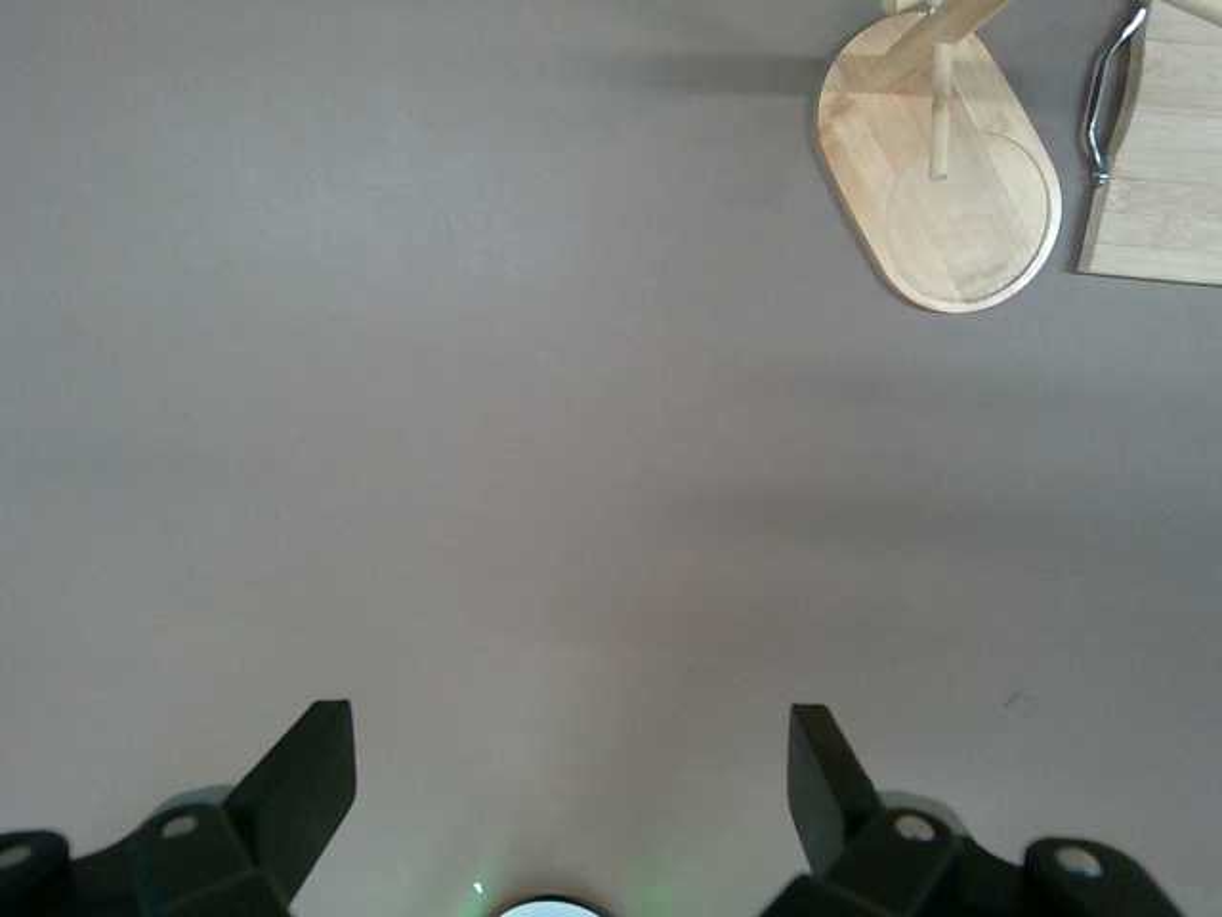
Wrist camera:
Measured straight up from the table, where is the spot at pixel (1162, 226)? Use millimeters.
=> about 15 millimetres
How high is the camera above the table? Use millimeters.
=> about 583 millimetres
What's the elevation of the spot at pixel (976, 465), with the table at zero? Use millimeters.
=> about 0 millimetres
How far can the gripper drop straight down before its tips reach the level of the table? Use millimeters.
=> about 438 millimetres
